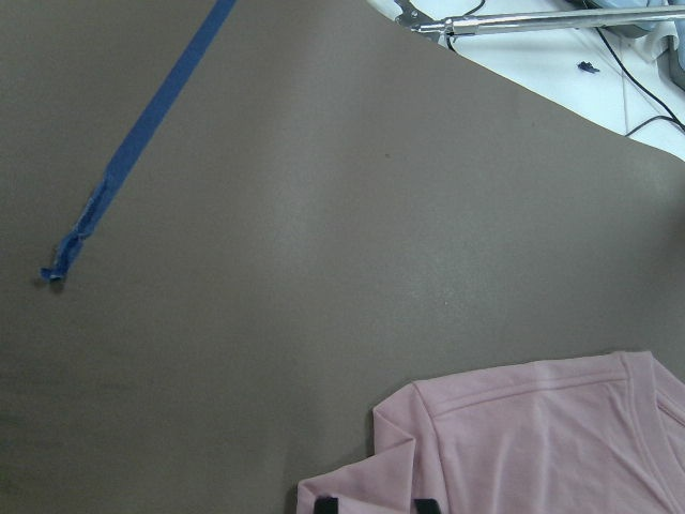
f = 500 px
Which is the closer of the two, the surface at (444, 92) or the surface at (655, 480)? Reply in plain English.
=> The surface at (655, 480), I think.
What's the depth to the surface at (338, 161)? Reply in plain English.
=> Its depth is about 27 centimeters.
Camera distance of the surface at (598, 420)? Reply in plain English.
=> Around 26 centimeters.
